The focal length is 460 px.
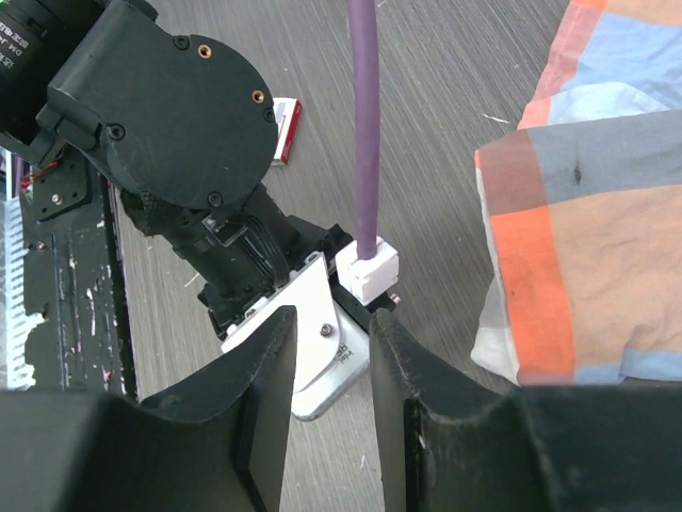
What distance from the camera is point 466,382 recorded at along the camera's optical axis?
85 mm

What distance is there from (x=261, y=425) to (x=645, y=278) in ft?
0.892

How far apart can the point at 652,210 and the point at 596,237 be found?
0.039 m

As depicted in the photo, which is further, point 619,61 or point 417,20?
point 417,20

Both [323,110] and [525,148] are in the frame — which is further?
[323,110]

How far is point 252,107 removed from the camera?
0.515ft

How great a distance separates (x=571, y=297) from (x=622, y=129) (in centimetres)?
11.1

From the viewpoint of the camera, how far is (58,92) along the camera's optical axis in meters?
0.135

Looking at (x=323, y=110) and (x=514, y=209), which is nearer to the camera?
(x=514, y=209)

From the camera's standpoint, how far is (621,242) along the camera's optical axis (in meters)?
0.269

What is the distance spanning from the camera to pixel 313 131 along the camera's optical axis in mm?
442

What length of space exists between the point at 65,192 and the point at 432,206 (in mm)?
392

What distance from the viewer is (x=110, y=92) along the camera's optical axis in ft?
0.441

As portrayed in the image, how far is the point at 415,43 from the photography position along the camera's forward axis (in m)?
0.446

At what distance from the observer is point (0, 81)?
173 mm

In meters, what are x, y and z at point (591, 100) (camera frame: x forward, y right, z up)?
(0.336, 0.184, 0.113)

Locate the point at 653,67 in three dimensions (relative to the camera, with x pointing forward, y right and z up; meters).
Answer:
(0.356, 0.243, 0.146)
